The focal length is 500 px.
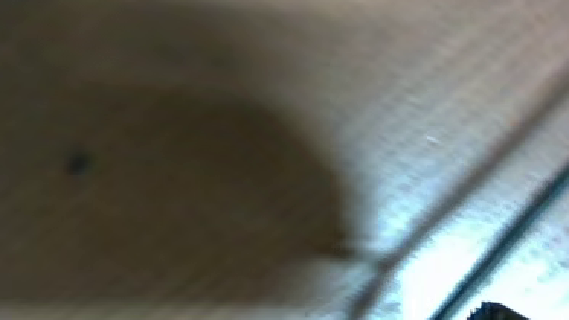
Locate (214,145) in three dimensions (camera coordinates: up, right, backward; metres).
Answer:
(0.004, -0.017, -0.121)

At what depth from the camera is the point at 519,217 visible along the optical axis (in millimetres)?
133

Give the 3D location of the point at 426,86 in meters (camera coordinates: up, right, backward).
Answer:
(0.018, 0.034, -0.126)

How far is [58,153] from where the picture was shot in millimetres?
116

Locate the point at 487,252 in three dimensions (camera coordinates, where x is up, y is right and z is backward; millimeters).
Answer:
(-24, 52, -133)

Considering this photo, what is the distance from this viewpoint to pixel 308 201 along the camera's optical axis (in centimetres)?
12.5

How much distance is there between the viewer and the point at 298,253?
12.7 centimetres

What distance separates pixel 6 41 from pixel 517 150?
128 mm

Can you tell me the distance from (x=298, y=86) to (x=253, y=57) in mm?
13

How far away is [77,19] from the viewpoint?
113 millimetres

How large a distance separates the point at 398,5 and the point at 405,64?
14 mm

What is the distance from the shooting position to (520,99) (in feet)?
0.424

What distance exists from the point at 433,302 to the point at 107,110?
9.6cm

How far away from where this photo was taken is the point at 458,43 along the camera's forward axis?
0.412 feet

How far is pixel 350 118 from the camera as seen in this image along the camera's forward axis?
0.124m

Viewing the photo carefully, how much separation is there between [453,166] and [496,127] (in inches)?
0.57

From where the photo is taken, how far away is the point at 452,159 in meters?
0.129

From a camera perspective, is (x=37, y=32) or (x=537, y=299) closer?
(x=37, y=32)
